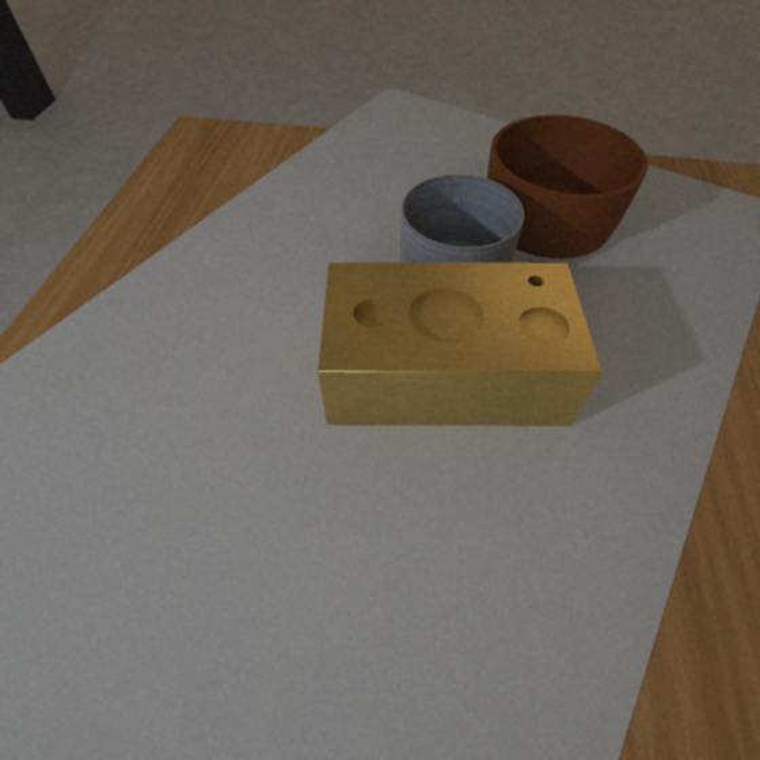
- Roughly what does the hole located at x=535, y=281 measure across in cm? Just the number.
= 0.9
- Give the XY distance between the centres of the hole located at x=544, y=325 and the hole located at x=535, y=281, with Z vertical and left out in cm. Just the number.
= 3.3
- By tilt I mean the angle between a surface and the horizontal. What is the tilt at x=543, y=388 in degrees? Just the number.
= 90
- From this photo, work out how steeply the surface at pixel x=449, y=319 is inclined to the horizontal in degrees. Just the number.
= 0
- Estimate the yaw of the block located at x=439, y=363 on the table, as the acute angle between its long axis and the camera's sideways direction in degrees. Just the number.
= 0
